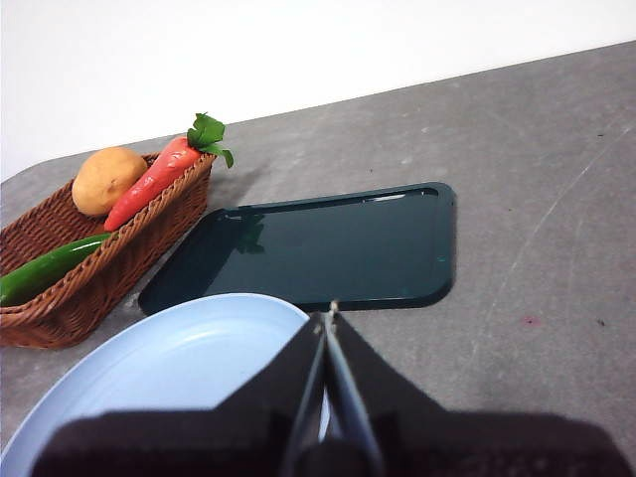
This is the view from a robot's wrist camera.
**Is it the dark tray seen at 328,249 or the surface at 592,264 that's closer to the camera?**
the surface at 592,264

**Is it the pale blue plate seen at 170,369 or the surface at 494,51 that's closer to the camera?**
the pale blue plate seen at 170,369

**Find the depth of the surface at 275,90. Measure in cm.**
74.8 cm

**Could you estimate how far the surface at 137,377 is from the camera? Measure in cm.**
30.6 cm

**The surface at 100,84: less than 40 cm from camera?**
no

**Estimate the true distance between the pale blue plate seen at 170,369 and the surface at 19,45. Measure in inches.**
30.4 in

